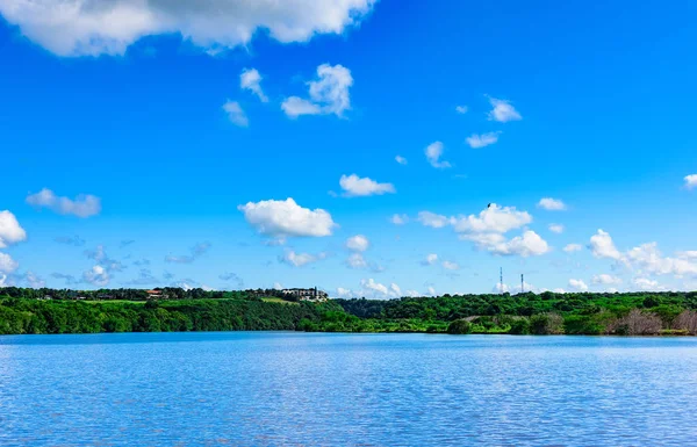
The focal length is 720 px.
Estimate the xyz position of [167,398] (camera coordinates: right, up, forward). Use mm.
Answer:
(-13472, -13082, 54031)

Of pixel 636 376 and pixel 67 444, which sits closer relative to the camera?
pixel 67 444

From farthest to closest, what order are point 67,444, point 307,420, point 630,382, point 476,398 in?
1. point 630,382
2. point 476,398
3. point 307,420
4. point 67,444

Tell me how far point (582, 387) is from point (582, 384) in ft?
6.29

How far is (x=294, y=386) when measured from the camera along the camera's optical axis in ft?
209

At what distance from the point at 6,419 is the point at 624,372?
56377 millimetres

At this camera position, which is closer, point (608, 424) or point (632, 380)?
point (608, 424)

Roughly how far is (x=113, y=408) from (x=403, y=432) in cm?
2191

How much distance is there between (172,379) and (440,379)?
1027 inches

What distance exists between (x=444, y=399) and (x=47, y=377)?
4393 cm

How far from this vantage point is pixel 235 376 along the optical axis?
7369 centimetres

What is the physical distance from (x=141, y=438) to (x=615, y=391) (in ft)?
117

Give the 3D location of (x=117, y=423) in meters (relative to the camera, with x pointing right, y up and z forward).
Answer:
(-13.48, -11.68, 42.34)

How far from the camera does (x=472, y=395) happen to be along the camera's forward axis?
5381 centimetres

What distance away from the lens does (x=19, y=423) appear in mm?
42219

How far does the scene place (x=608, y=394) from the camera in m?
53.7

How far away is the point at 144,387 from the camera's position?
63062mm

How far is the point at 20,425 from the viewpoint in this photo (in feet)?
136

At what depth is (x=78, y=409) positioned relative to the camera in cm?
4844

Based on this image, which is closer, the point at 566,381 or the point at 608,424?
the point at 608,424

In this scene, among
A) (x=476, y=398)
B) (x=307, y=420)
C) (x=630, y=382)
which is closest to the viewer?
(x=307, y=420)

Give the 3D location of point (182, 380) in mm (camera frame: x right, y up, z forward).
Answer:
(-15894, -15058, 69562)

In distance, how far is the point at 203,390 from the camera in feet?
197
